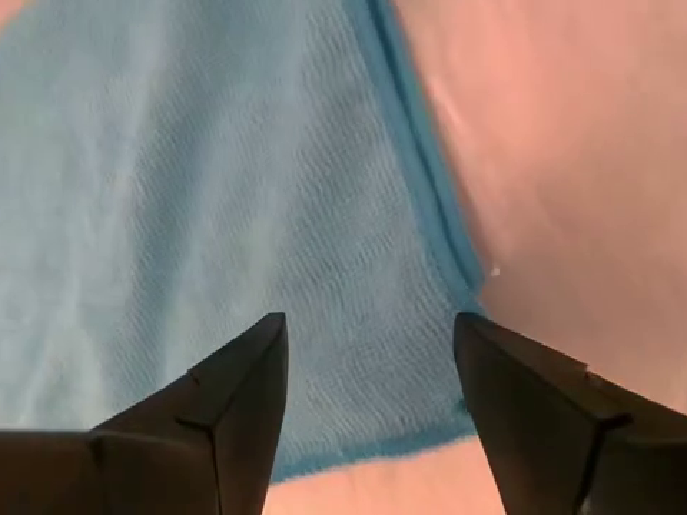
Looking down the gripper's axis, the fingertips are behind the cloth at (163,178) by 3.1 in.
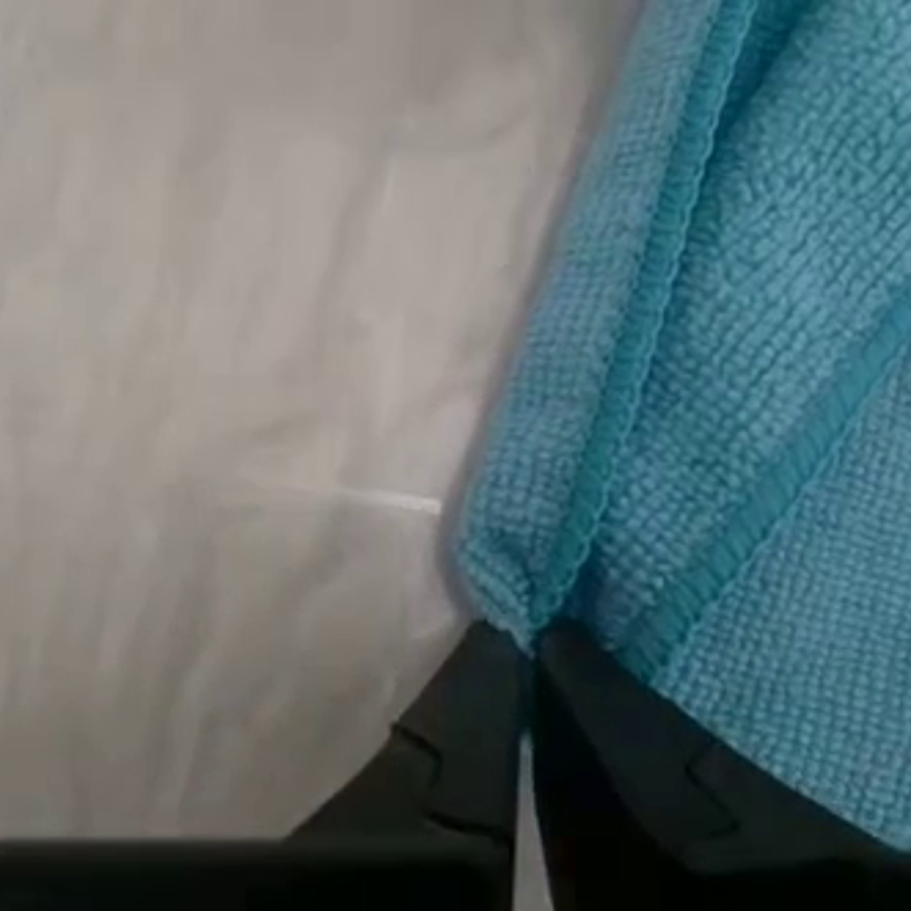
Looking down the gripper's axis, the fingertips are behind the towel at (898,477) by 0.6 in.
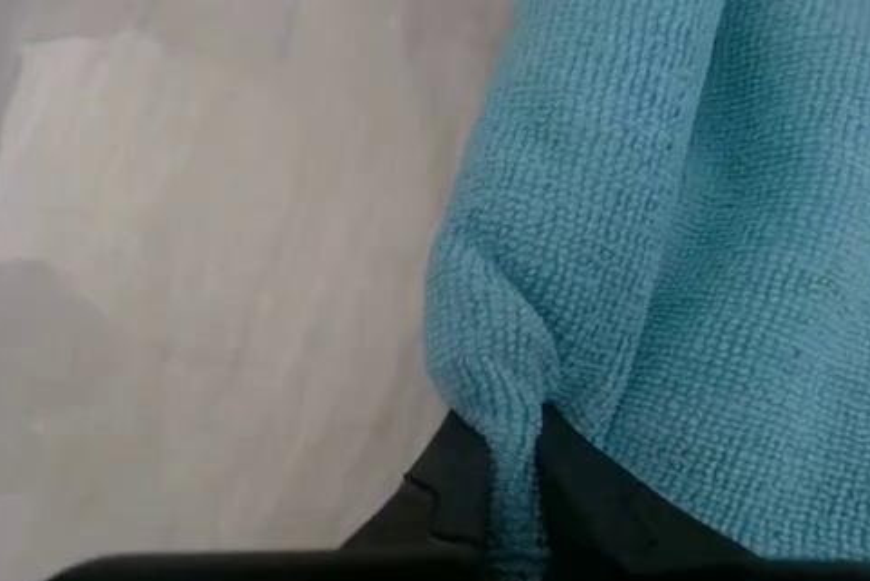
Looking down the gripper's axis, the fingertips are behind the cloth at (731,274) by 0.7 in.
